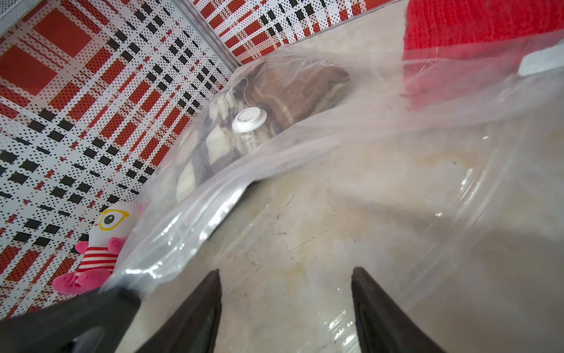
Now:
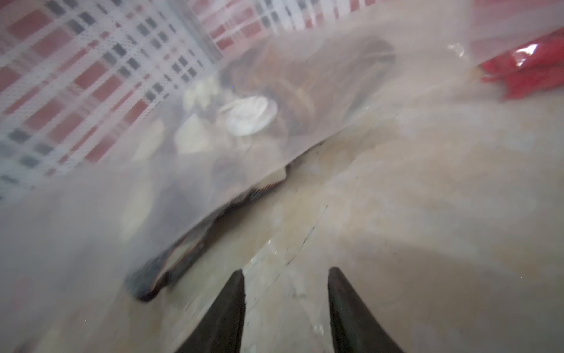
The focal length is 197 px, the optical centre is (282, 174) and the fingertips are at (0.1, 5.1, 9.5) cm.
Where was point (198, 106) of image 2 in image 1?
[220, 117]
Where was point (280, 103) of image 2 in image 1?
[270, 112]
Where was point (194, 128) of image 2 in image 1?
[217, 134]
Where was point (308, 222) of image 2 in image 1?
[290, 193]
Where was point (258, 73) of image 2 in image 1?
[260, 91]
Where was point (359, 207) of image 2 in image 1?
[319, 182]
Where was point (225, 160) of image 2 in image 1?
[237, 152]
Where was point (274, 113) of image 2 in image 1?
[265, 117]
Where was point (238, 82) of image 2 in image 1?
[247, 97]
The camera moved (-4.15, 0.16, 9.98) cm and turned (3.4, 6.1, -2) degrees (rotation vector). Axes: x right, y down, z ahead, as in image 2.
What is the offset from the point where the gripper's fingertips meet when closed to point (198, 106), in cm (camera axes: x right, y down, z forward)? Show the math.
In image 1: (220, 117)
Lens distortion: small, but non-square pixels can throw off triangulation
Estimated depth ~ 26.4 cm
Right of the camera ~ -11.4 cm
Down from the camera ~ -8.5 cm
From the fingertips = (right, down, depth) - fingertips = (-11.4, -8.5, 26.4) - (0.1, 5.1, 9.5) = (-11.5, -13.6, 16.9) cm
Between the fingers? no
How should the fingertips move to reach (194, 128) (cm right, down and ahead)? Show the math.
In image 1: (217, 134)
Lens distortion: small, but non-square pixels can throw off triangulation
Estimated depth ~ 22.1 cm
Right of the camera ~ -10.0 cm
Down from the camera ~ -4.8 cm
From the fingertips = (right, down, depth) - fingertips = (-10.0, -4.8, 22.1) - (0.1, 5.1, 9.5) = (-10.1, -9.9, 12.6) cm
Between the fingers? no
